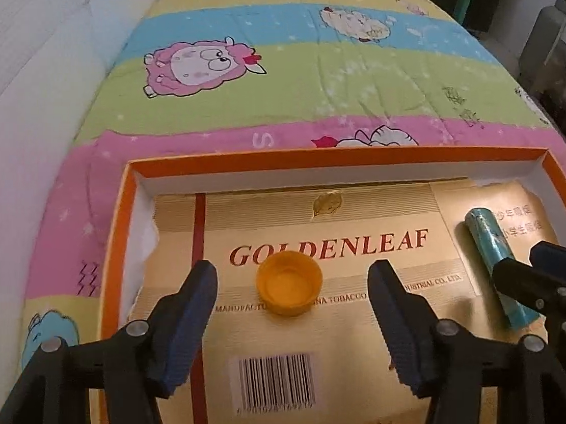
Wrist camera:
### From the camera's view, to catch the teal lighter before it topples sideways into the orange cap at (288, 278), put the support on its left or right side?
left

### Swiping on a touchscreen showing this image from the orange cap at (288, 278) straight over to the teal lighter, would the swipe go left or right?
right

